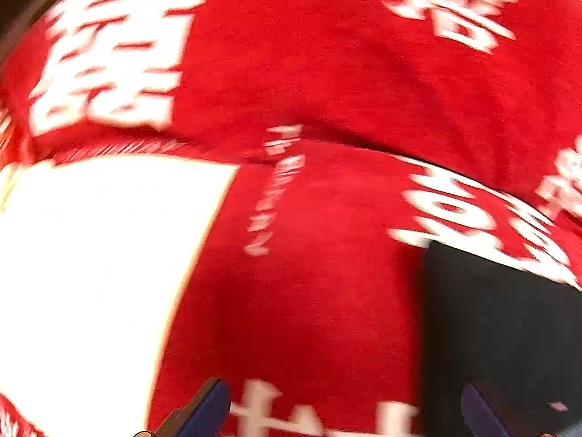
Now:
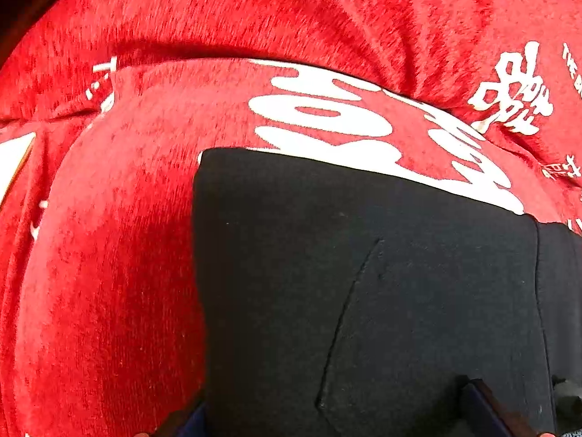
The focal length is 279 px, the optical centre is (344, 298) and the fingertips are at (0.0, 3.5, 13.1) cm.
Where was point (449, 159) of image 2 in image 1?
[525, 243]
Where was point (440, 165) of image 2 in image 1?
[519, 248]
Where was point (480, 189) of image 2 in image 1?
[546, 267]
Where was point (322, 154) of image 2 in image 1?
[459, 242]
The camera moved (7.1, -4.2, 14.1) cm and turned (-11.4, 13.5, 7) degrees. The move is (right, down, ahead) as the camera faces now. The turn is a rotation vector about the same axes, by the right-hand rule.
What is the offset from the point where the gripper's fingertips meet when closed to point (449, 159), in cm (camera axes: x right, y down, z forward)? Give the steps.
Match in image 1: (525, 243)
Lens distortion: too large to triangulate
Estimated depth: about 26.8 cm
Right of the camera: about 11.8 cm
Down from the camera: about -15.5 cm
From the fingertips = (right, down, depth) - fingertips = (11.8, -15.5, 26.8) - (0.0, 3.5, 13.1) = (11.8, -19.0, 13.7) cm
Between the fingers? no
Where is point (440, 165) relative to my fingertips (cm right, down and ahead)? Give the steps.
Match in image 1: (519, 248)
Lens distortion: too large to triangulate
Estimated depth: about 25.2 cm
Right of the camera: about 9.9 cm
Down from the camera: about -13.7 cm
From the fingertips = (right, down, depth) - fingertips = (9.9, -13.7, 25.2) - (0.0, 3.5, 13.1) = (9.9, -17.2, 12.1) cm
Between the fingers? no
